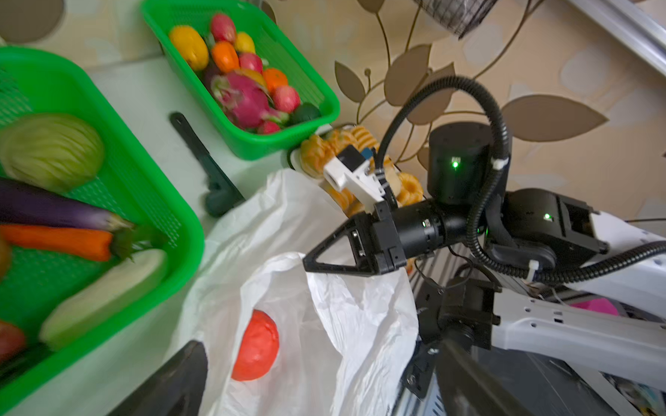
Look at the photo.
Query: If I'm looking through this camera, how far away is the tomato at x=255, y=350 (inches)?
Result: about 10.9in
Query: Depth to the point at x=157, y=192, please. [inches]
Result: about 12.0in
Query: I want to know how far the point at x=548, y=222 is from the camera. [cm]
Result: about 22.8cm
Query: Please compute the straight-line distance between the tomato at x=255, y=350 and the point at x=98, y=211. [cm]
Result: about 26.5cm
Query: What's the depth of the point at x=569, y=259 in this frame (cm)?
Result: about 22.6cm
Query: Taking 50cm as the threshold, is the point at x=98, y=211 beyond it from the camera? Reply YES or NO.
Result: NO
